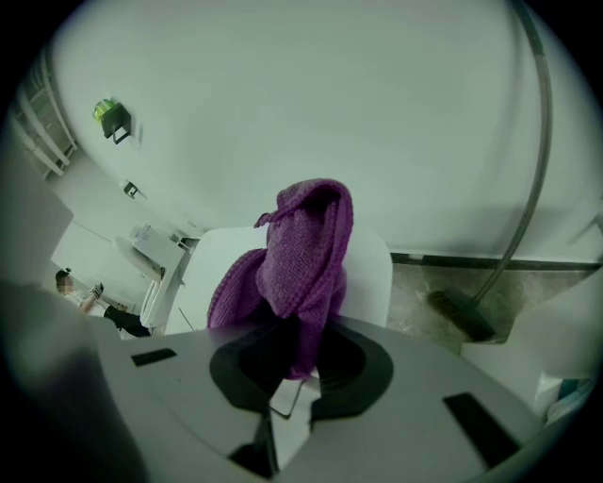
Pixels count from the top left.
**The surface at (315,362) nearer to the lens than the surface at (377,250)?
[A] No [B] Yes**
B

**Identify the one closer to the camera: the surface at (378,206) or the bunched purple cloth at (301,259).
[A] the surface at (378,206) [B] the bunched purple cloth at (301,259)**
B

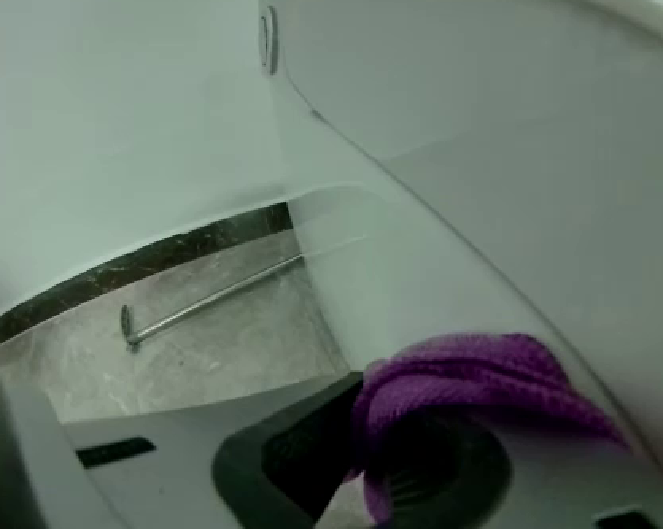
**The surface at (177,323) nearer to the lens than the surface at (161,113)?
[A] No [B] Yes**
A

**Identify the one closer to the camera: the surface at (182,200) or the surface at (282,205).
[A] the surface at (282,205) [B] the surface at (182,200)**
B

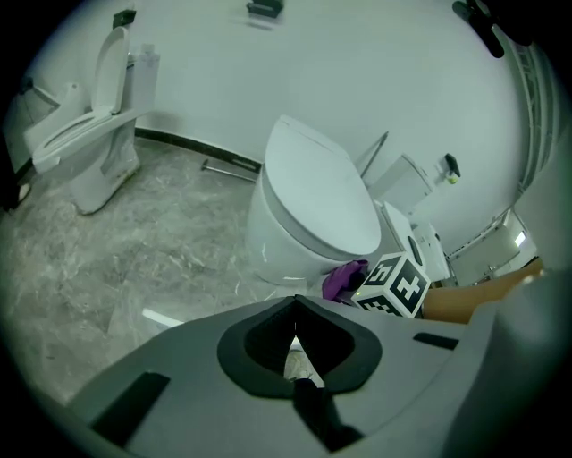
**The cloth at (342,279) nearer to the lens than the surface at (408,169)?
[A] No [B] Yes**
B

**Identify the one closer to the camera: the surface at (348,275) or the surface at (174,270).
[A] the surface at (174,270) [B] the surface at (348,275)**
B

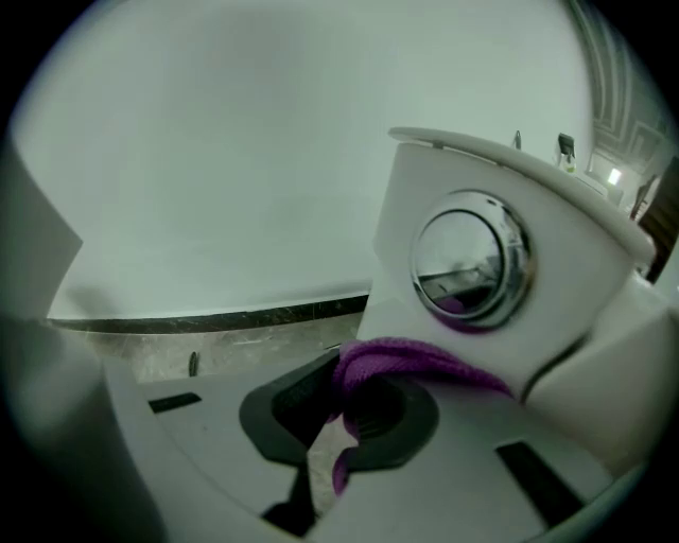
**The surface at (246,320) nearer to the lens than the surface at (329,371)?
[A] No [B] Yes**
A

**Identify the one closer to the camera: the surface at (225,205) or the surface at (216,252).
[A] the surface at (225,205) [B] the surface at (216,252)**
A

